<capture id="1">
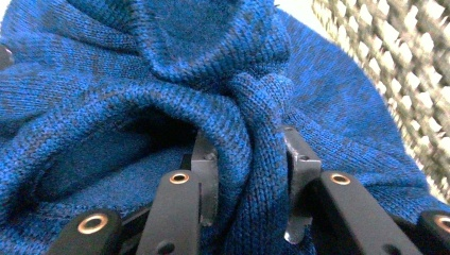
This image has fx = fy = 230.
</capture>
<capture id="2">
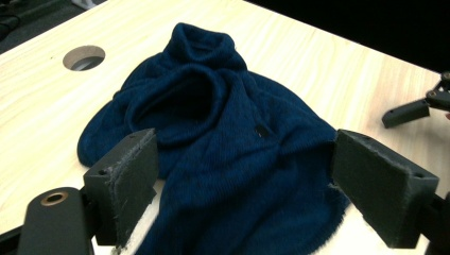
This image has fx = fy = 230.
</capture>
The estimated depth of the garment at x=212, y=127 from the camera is seventeen centimetres.
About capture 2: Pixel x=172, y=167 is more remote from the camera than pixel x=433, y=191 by eleven centimetres.
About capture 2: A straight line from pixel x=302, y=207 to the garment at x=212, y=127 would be ten centimetres long.
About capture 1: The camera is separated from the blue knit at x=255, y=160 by eight centimetres.
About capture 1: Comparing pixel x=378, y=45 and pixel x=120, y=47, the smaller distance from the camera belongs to pixel x=120, y=47.
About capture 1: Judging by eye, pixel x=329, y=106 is twelve centimetres from the camera.
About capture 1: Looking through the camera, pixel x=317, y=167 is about seven centimetres away.
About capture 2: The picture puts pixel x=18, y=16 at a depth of one hundred twenty-seven centimetres.
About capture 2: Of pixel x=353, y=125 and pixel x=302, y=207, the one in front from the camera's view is pixel x=302, y=207.
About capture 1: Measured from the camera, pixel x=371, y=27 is twelve centimetres away.
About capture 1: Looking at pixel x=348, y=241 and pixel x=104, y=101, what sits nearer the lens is pixel x=348, y=241.
